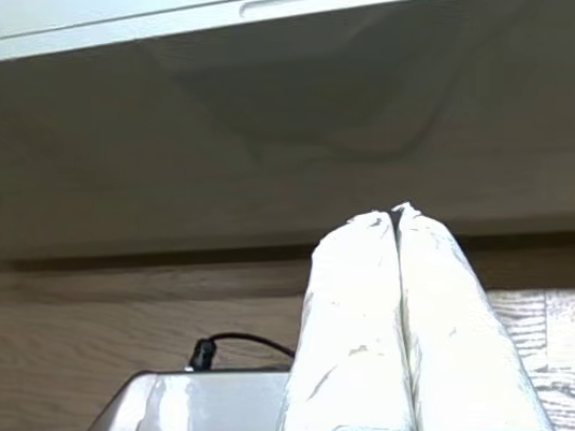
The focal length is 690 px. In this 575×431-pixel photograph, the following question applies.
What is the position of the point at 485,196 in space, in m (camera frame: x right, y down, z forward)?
(0.227, -0.021, 0.788)

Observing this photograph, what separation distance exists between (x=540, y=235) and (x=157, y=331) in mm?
609

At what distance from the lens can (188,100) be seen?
60.0 centimetres

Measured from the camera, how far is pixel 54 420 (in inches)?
44.76

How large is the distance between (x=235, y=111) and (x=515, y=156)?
0.27 m

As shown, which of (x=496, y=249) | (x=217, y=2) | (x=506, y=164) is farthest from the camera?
(x=496, y=249)

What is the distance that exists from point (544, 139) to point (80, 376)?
841 mm

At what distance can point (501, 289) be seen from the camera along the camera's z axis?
960 millimetres

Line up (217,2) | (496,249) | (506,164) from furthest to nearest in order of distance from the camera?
(496,249) → (506,164) → (217,2)

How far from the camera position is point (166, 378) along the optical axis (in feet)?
2.65

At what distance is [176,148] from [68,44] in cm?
19.0

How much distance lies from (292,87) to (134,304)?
0.69 m

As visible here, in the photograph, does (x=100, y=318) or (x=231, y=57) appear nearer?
(x=231, y=57)

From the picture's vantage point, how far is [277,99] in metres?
0.59

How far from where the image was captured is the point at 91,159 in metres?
0.74

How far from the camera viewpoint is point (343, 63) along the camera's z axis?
1.719ft

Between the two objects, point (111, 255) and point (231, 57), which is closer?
point (231, 57)

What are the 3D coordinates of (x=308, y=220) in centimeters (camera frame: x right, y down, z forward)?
(3.0, 0.9, 91.4)

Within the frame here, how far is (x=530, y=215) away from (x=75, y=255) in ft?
2.31

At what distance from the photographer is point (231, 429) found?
76.0 centimetres

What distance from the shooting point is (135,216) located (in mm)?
931

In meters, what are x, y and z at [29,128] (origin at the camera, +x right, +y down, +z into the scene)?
(-0.235, -0.078, 0.668)

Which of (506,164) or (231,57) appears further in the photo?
(506,164)
